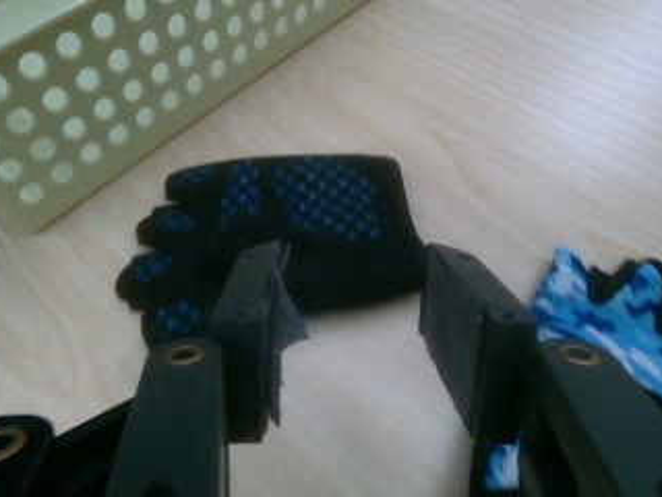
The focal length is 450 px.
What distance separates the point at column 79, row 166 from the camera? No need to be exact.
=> 20 centimetres
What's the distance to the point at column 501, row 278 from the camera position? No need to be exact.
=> 19 centimetres
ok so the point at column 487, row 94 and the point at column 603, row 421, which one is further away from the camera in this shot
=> the point at column 487, row 94
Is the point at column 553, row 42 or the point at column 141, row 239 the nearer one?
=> the point at column 141, row 239
